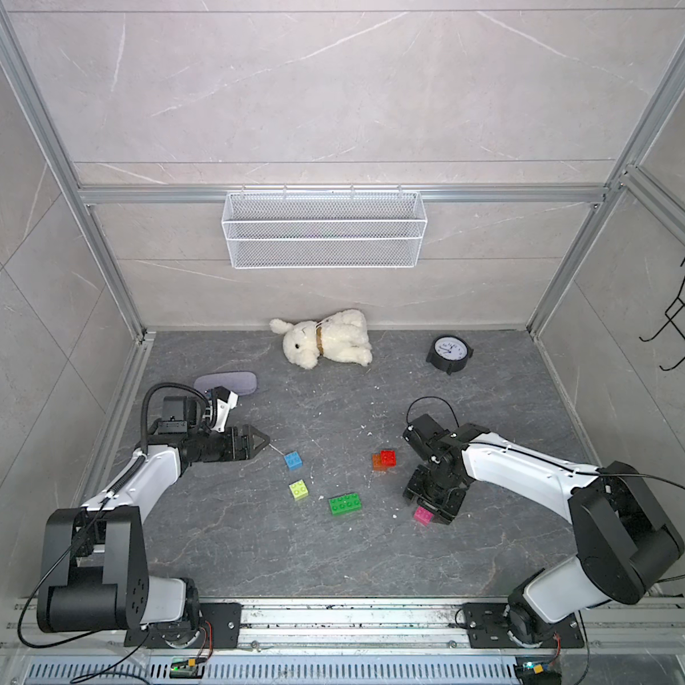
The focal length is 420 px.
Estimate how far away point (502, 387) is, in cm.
110.3
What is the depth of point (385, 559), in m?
0.830
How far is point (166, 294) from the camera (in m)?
1.170
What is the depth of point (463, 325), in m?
1.259
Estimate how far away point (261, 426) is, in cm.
102.5
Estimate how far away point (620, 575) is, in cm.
44.3
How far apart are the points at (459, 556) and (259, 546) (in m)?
0.403
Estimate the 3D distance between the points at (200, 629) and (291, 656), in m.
0.168
